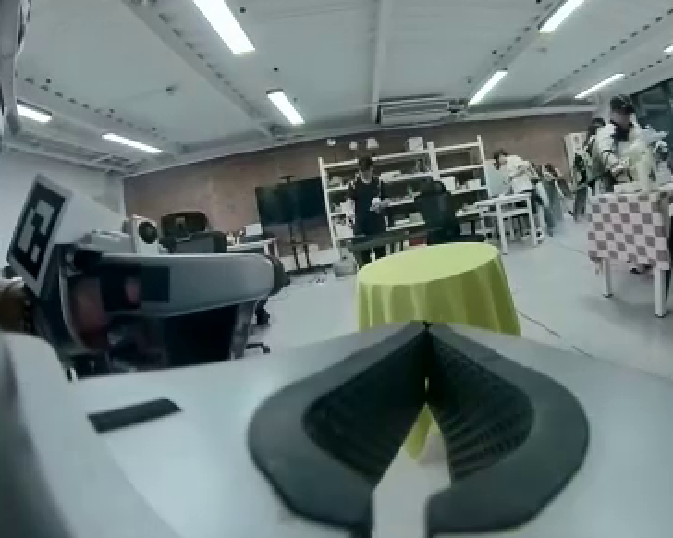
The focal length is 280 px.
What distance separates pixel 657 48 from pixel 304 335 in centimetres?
624.5

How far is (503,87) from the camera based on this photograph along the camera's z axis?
3.683 meters

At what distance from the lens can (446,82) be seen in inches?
141.02

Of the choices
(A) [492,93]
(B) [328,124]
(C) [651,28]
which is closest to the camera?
(C) [651,28]

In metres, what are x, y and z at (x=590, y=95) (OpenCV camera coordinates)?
(4.632, -3.091, 3.048)

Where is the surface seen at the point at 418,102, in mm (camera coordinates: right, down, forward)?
(1295, -2841, 4076)

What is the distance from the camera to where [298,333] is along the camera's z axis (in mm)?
2733

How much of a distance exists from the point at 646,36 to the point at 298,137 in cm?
621.8

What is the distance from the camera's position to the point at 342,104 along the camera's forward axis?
4.331 metres

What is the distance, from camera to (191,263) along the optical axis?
15.5 cm

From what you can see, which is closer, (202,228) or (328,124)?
(202,228)

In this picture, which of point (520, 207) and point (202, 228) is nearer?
point (202, 228)

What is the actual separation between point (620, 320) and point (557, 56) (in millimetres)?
4067

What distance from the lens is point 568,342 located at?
125.7 cm

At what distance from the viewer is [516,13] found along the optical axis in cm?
173.5

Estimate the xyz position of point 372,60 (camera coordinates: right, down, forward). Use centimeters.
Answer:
(30.6, -261.1, 290.6)

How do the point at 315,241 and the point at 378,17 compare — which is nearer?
the point at 378,17

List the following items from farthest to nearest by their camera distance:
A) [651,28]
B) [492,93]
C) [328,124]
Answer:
[328,124] > [492,93] > [651,28]

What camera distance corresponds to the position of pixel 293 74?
3.211m

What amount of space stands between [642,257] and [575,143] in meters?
4.462

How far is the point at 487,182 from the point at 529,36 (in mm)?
2676

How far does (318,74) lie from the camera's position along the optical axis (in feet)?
10.670

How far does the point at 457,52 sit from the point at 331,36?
5.681ft
